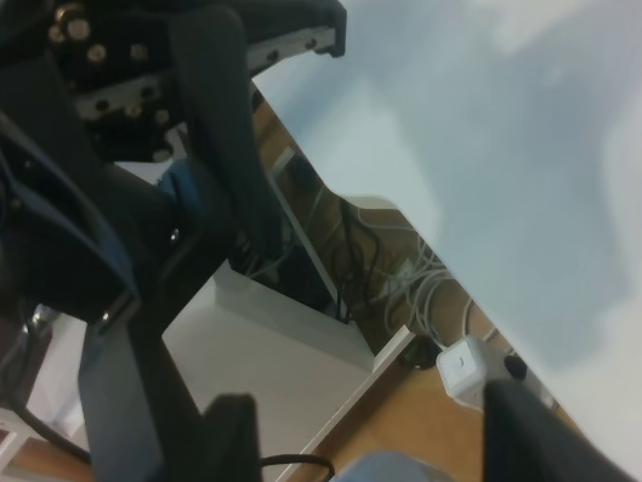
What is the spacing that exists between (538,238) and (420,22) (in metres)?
0.192

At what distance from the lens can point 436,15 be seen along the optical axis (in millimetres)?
434

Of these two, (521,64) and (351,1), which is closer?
(521,64)

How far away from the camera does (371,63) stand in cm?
47.2

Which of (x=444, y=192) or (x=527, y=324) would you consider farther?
(x=444, y=192)

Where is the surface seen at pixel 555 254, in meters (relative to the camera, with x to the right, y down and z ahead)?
(0.095, 0.005, 0.297)

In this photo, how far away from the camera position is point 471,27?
1.323 feet

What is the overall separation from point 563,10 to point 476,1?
0.068 meters

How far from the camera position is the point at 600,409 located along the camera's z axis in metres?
0.255

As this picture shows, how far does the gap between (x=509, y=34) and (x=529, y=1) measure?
1.9 centimetres

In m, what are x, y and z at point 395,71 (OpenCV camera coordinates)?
(0.045, -0.103, 0.447)

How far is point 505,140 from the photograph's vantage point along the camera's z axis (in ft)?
1.144

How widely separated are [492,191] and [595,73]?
6.7 centimetres

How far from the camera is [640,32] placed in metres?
0.305

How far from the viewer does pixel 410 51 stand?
1.449ft

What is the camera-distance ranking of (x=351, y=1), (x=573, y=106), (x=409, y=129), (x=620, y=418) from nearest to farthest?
(x=620, y=418) < (x=573, y=106) < (x=409, y=129) < (x=351, y=1)

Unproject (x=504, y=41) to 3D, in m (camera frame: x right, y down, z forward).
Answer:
(0.094, -0.102, 0.376)

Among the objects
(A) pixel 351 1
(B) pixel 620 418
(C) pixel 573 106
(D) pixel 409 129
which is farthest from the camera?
(A) pixel 351 1

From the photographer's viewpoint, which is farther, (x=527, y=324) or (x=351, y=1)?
(x=351, y=1)

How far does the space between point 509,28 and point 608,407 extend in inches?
8.18

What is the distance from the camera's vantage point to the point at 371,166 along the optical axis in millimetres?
432

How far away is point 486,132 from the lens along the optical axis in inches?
14.24

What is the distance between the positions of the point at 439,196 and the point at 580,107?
8.3 centimetres
